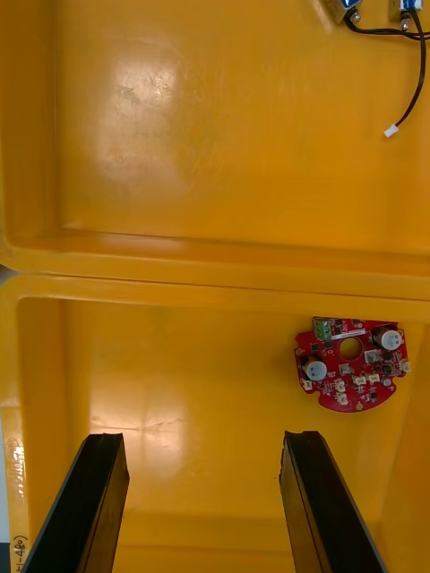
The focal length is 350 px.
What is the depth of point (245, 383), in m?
0.304
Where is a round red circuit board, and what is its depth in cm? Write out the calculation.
Location: (352, 363)
Edges: (297, 363), (408, 369)
Apparent size = √((408 - 297)² + (369 - 363)²) = 111 px
Actual size ≈ 9.1 cm
Depth = focal length × actual size / apparent size = 350 × 9.1 / 111 = 28.7 cm
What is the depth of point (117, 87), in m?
0.249
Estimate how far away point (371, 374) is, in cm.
28.8
